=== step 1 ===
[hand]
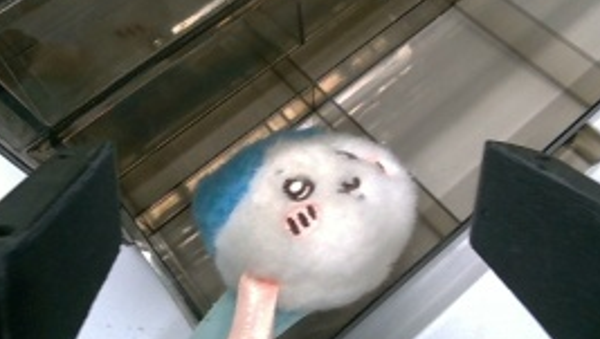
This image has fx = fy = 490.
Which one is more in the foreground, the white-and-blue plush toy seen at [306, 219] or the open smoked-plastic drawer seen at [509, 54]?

The white-and-blue plush toy.

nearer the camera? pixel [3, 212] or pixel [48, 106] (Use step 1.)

Pixel [3, 212].

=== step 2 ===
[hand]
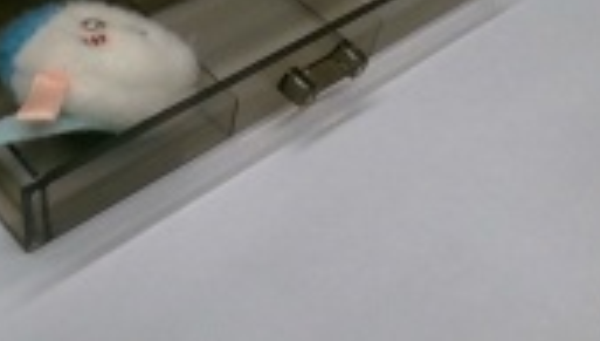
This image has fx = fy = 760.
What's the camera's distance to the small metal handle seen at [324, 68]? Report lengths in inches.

Approximately 10.6 inches.

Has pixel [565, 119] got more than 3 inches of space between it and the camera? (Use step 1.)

Yes.

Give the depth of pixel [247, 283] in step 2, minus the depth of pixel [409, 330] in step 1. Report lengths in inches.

2.9 inches.

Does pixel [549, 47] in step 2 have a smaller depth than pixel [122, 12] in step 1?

No.

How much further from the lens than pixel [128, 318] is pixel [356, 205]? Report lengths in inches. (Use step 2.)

Approximately 1.7 inches.

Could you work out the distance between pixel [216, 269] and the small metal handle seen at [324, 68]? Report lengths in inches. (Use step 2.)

Approximately 3.4 inches.

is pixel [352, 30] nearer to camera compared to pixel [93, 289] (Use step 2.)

No.

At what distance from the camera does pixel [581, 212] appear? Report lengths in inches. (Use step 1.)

Approximately 3.0 inches.

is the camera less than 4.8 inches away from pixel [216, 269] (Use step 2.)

No.

